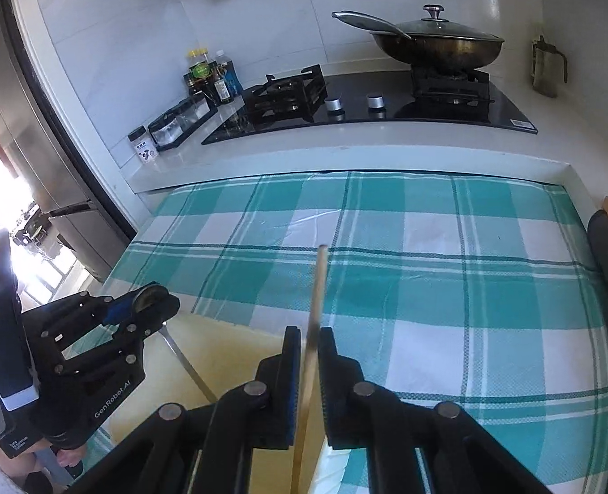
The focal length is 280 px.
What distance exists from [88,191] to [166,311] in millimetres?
772

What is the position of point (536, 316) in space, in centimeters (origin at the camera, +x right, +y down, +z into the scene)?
(26.2, 7.4, 22.1)

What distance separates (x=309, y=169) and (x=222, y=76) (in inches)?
26.37

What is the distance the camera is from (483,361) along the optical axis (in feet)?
0.70

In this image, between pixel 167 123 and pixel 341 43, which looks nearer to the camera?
pixel 167 123

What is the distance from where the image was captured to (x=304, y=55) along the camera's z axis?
807 mm

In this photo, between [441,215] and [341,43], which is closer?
[441,215]

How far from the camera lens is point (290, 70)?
2.827 ft

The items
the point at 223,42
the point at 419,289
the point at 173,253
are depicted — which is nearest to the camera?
the point at 419,289

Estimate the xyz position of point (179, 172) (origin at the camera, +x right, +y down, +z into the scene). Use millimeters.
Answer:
(-293, -179, 591)

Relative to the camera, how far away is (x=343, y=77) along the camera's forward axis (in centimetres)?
75.1

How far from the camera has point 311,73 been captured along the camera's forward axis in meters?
0.67

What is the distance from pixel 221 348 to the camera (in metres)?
0.18

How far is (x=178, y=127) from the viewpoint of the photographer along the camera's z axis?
2.338ft

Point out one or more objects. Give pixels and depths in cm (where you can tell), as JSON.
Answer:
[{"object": "fridge", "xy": [32, 131]}, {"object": "chopstick", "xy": [310, 346]}, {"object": "teal checked tablecloth", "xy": [444, 274], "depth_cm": 29.5}, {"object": "holder", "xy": [220, 382]}]

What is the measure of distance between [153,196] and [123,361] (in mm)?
693

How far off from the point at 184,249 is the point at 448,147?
47.5 cm

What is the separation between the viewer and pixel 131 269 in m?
0.47
